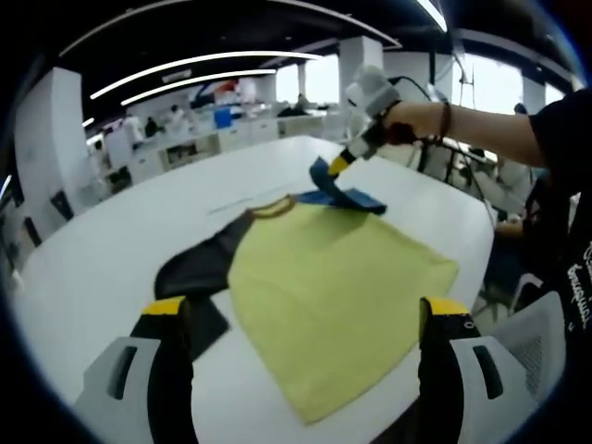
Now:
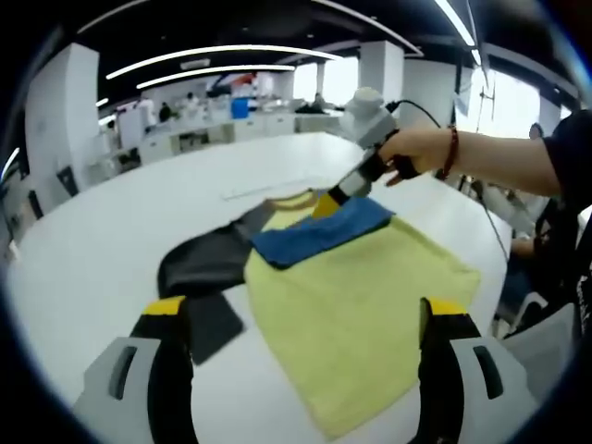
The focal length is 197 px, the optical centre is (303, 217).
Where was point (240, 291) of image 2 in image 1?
[224, 296]
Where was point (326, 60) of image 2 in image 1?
[307, 60]
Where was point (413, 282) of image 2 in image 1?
[389, 277]
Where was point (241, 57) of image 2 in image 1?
[222, 65]
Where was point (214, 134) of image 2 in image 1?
[200, 145]
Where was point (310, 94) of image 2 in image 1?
[293, 96]
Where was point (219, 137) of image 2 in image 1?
[206, 147]
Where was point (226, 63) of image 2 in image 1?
[207, 72]
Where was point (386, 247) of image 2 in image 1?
[360, 245]
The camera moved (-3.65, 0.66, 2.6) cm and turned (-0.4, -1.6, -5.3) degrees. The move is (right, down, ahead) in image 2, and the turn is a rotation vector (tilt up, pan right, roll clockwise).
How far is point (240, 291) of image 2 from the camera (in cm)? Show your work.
In image 1: (224, 296)
Lens distortion: too large to triangulate
Depth ≈ 25.1 cm
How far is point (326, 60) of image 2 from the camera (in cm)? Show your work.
In image 1: (307, 60)
Lens distortion: too large to triangulate
Depth ≈ 482.7 cm
